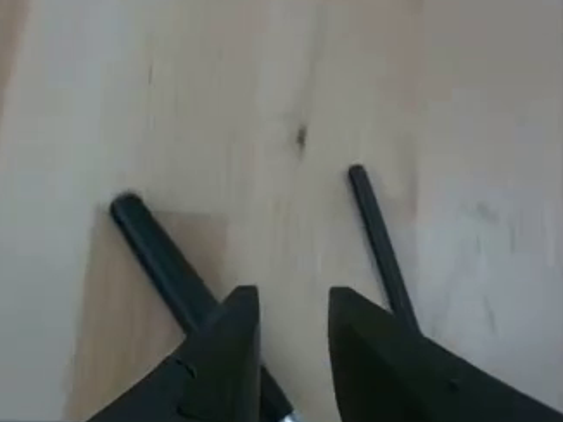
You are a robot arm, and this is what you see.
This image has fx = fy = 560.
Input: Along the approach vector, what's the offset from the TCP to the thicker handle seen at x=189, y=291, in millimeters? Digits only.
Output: 31
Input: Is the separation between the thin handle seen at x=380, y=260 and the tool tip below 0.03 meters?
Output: Nope
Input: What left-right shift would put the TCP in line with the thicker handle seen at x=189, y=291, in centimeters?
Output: 2.4 left
